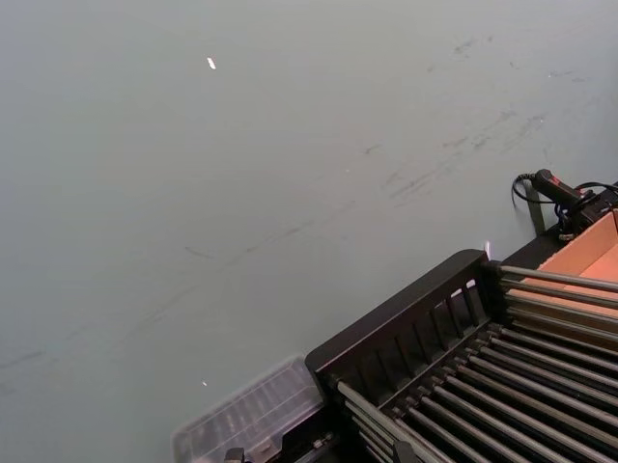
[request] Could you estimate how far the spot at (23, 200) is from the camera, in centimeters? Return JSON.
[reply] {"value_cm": 31.7}
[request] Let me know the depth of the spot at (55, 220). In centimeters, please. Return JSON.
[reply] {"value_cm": 32.7}
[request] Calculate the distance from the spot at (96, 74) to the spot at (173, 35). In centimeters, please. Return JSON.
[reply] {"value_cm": 7.4}
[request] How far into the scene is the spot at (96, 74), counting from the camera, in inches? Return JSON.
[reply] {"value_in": 12.6}
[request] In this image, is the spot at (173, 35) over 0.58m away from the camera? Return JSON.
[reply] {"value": false}
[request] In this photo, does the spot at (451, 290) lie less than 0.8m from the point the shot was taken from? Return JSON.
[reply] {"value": true}
